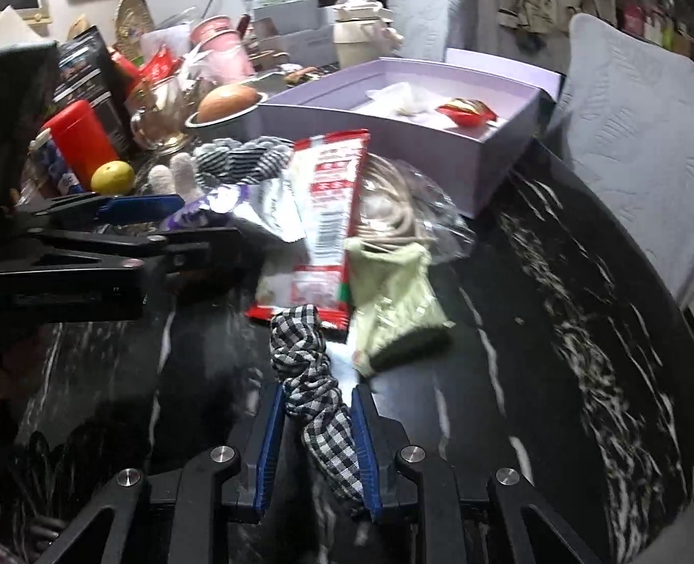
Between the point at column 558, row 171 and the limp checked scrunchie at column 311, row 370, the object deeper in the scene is the point at column 558, row 171.
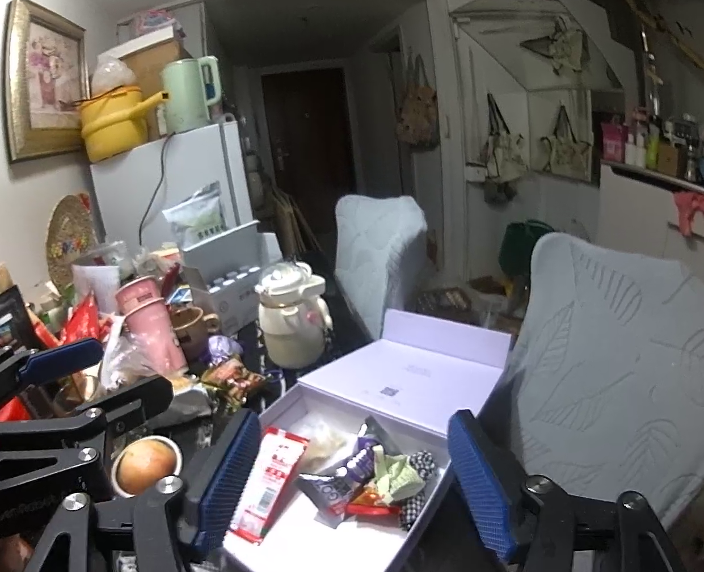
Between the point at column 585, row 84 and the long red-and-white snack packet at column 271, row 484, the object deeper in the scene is the point at column 585, row 84.
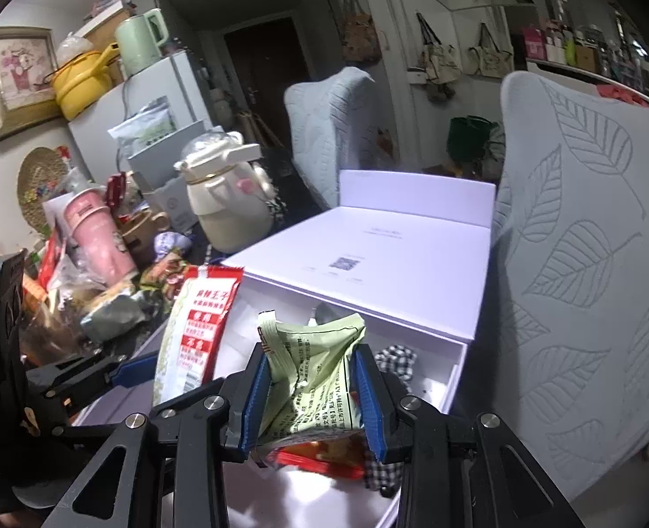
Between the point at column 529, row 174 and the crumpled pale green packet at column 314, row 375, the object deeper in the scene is the point at column 529, row 174.
